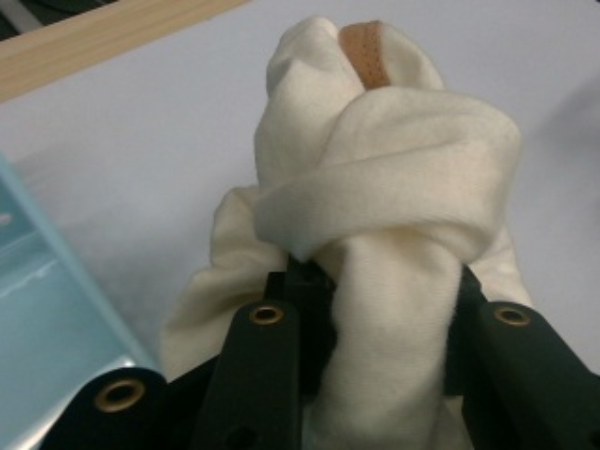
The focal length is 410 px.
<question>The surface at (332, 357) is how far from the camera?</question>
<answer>75 millimeters.</answer>
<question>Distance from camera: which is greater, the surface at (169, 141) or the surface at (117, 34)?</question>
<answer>The surface at (117, 34).</answer>
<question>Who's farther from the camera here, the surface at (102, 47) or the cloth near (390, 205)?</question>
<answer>The surface at (102, 47).</answer>
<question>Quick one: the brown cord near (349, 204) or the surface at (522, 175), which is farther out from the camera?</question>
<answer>No brown cord in view.</answer>
